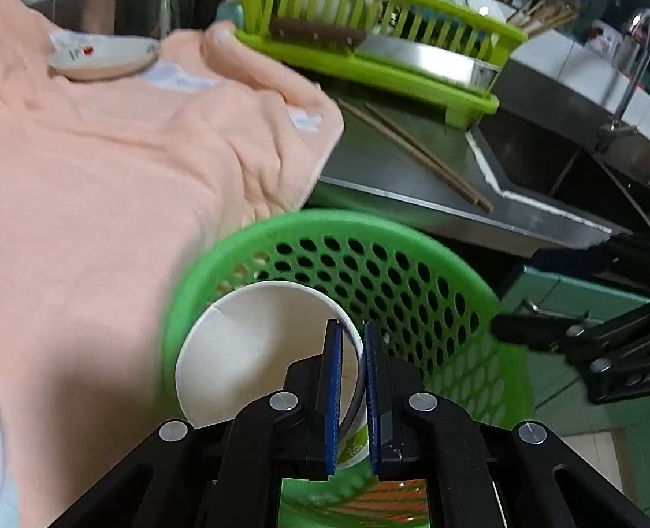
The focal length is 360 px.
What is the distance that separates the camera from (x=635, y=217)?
0.490 meters

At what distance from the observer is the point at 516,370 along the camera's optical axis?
0.246 meters

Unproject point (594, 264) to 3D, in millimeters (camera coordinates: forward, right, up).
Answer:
(189, 179, -3)

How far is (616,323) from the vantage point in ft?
0.389

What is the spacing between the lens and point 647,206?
0.670m

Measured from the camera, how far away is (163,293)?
0.640 ft

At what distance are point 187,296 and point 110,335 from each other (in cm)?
6.8

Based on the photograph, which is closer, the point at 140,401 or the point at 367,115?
the point at 140,401

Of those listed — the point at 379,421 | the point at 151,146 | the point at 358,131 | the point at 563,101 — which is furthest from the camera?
the point at 563,101

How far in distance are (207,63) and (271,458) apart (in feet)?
1.736

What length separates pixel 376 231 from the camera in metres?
0.323

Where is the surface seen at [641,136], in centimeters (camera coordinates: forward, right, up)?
(63.6, 85.9, 33.8)

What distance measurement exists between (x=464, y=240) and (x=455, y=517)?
318 mm

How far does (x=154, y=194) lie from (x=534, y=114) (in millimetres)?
810

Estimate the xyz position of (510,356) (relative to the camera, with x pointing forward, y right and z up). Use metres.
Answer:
(0.256, 0.149, -0.078)

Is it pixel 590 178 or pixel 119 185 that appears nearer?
pixel 119 185

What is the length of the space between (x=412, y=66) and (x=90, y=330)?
448 millimetres

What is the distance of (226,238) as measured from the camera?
0.267 m

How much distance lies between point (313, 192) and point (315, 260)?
2.51 inches

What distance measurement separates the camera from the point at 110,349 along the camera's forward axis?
156 millimetres

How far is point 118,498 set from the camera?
51 millimetres

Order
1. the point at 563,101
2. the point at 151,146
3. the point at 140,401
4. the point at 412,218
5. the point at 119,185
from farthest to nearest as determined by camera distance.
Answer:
the point at 563,101, the point at 412,218, the point at 151,146, the point at 119,185, the point at 140,401
